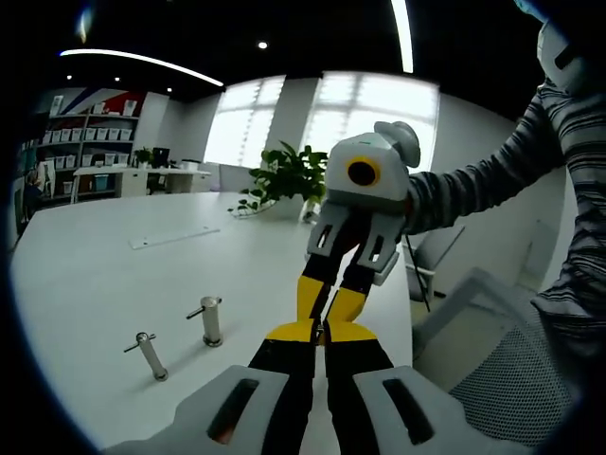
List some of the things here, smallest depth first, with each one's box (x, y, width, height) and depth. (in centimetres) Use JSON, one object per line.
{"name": "green potted plant", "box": [228, 141, 100, 77], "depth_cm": 86.6}
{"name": "gray mesh chair", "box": [406, 226, 59, 75], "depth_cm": 131.8}

